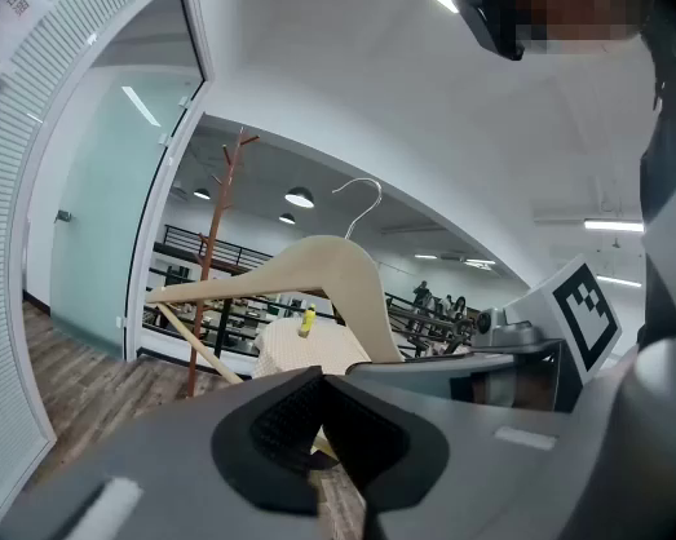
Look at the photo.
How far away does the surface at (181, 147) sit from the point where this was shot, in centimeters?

around 112.0cm

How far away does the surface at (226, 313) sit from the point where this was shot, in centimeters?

around 154.8cm

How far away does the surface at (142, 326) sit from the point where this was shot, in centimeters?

around 129.6cm

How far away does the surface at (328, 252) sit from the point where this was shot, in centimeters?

around 15.4cm

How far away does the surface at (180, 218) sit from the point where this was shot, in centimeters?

around 595.1cm

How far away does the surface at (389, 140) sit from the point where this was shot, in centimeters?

around 188.0cm

